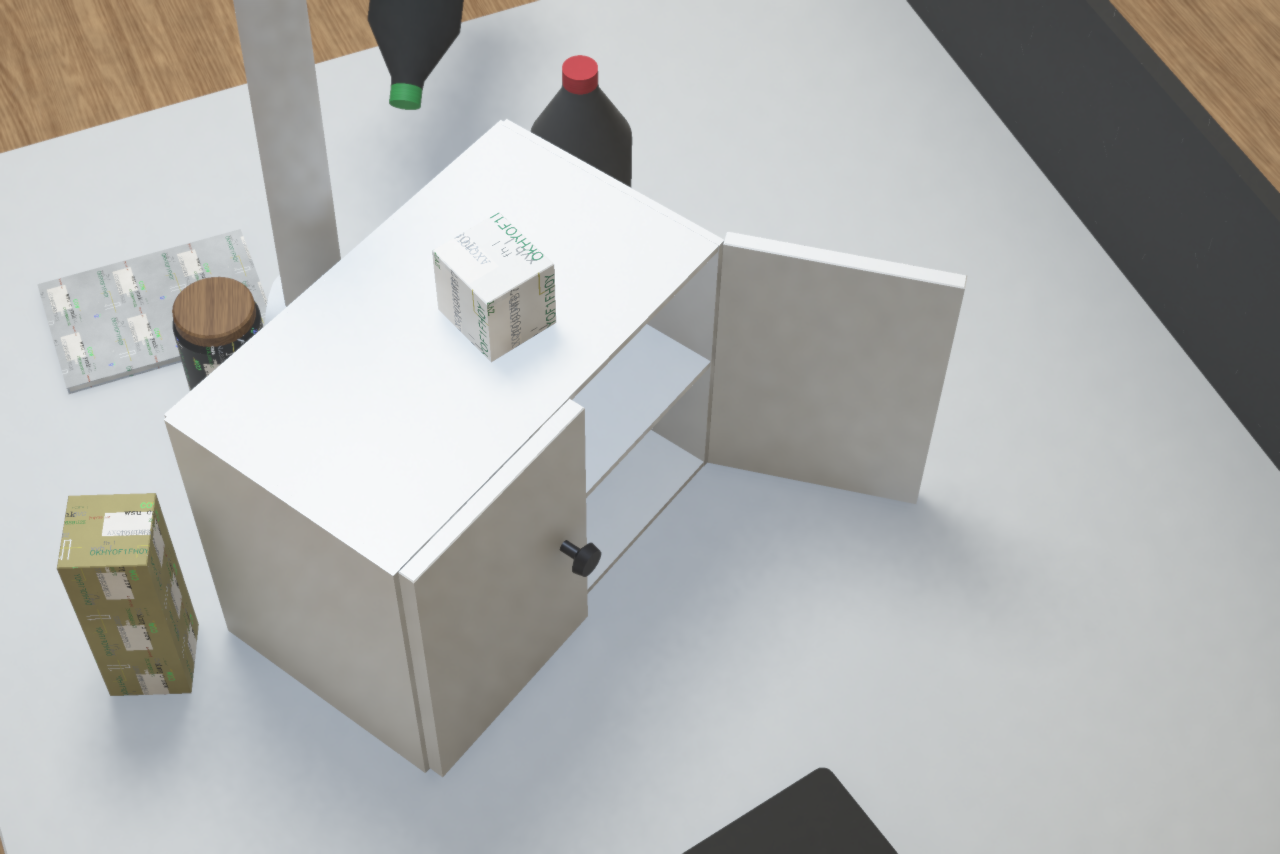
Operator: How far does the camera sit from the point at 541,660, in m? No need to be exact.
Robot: 1.6
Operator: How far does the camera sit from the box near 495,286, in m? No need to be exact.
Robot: 1.4
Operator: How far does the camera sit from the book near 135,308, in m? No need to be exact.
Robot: 1.8
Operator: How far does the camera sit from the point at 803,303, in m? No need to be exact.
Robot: 1.5
